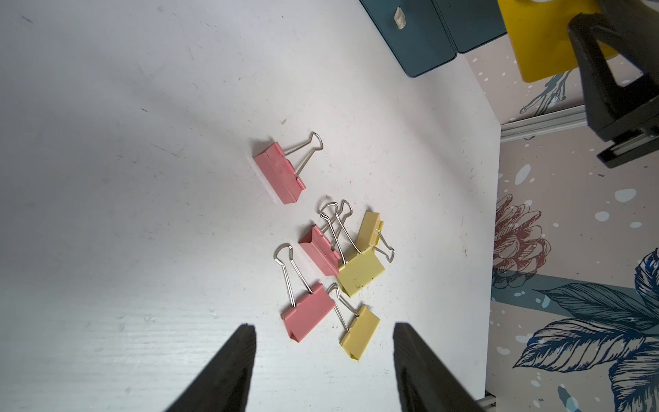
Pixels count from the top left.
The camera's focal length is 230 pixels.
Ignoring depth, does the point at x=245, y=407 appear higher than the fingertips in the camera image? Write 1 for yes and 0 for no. 0
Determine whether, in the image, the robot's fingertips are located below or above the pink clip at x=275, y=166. below
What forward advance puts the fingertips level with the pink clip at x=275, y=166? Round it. 14 centimeters
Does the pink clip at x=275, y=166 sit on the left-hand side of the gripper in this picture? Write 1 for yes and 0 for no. 1
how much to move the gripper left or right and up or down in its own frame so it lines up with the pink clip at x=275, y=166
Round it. left: 4 centimeters / up: 2 centimeters
